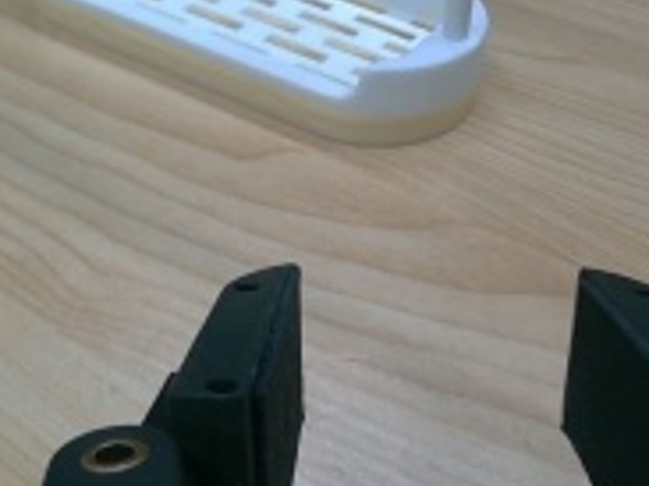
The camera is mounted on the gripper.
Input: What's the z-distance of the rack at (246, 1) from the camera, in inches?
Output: 10 inches
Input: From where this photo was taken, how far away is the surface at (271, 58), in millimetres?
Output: 233 millimetres
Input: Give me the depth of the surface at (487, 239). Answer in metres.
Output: 0.20 metres
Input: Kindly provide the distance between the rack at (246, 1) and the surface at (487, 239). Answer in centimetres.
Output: 12 centimetres
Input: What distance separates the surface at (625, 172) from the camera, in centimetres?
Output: 22 centimetres
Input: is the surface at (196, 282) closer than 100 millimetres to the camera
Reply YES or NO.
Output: NO
